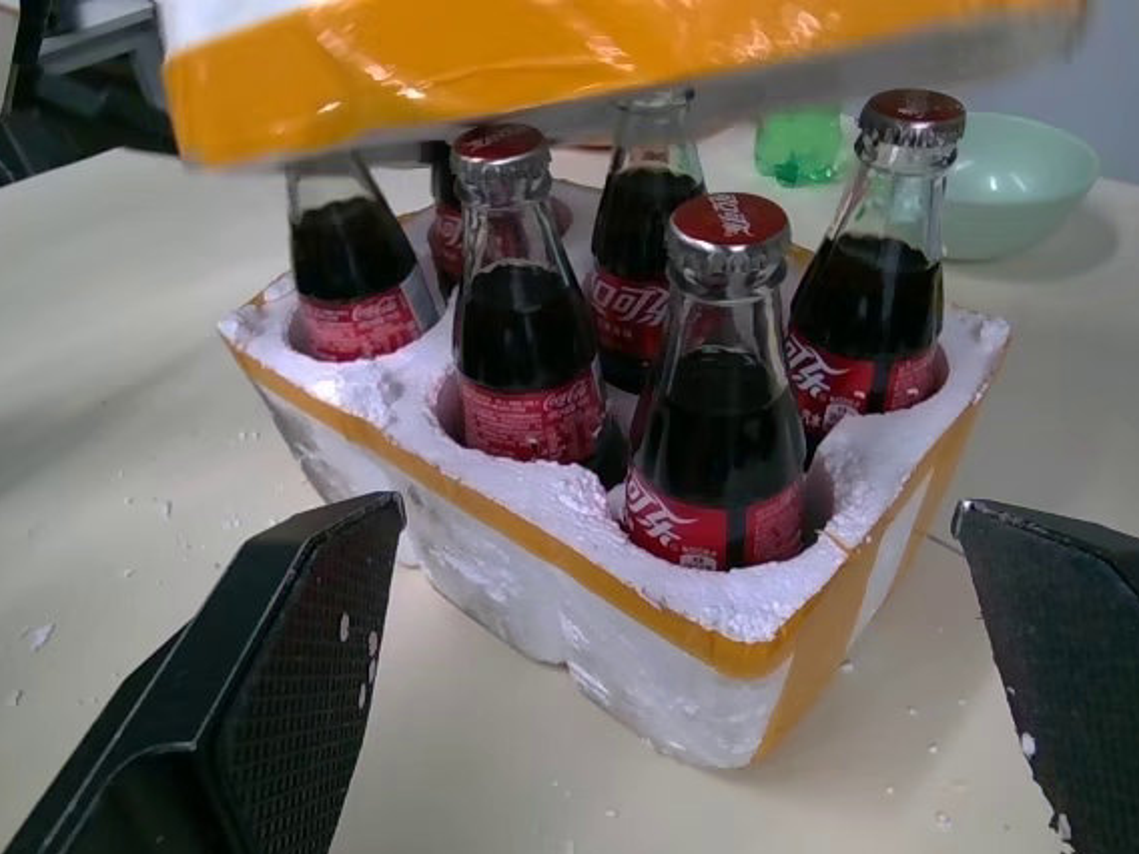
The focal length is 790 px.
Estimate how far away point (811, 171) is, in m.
0.579
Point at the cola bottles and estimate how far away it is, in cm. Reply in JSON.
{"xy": [718, 401], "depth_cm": 18.9}
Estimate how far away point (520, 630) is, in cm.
28.1
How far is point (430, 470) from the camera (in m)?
0.244
